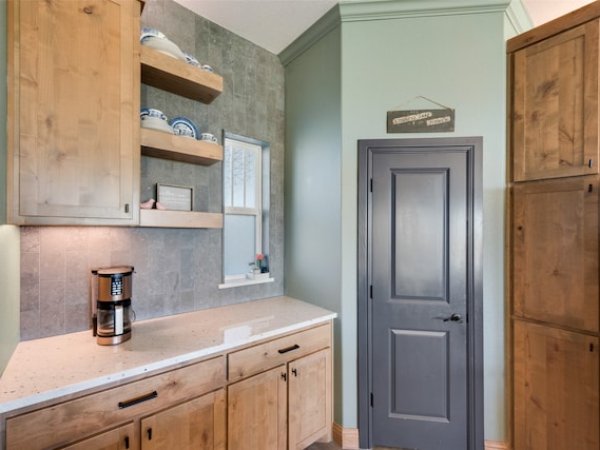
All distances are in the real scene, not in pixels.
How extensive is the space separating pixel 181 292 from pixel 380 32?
232 centimetres

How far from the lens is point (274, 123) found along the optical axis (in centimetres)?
264

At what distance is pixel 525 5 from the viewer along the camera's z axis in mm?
2142

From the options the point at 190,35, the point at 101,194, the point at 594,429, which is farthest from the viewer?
the point at 190,35

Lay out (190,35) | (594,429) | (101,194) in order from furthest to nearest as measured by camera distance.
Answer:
1. (190,35)
2. (594,429)
3. (101,194)

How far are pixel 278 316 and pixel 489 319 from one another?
143 centimetres

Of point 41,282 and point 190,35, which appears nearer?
point 41,282

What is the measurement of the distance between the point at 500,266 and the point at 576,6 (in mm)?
1957

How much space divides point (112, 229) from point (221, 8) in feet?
5.70

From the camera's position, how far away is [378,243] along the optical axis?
6.84 ft

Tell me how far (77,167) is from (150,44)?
858mm

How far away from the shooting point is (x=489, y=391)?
78.7 inches

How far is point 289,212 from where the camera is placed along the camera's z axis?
2637 millimetres

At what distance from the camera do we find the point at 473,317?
199 cm

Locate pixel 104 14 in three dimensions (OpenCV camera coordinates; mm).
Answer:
(-976, -1053, 1442)

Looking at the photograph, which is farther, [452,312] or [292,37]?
[292,37]

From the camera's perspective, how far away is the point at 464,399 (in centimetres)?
201

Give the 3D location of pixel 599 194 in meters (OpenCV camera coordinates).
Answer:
(1.69, -0.17, 1.70)

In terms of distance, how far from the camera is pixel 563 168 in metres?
1.82

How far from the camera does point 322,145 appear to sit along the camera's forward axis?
7.53 feet

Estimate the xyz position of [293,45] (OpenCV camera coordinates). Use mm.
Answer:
(-57, -1543, 2525)

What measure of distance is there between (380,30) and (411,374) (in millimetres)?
2431

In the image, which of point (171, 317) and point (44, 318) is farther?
point (171, 317)
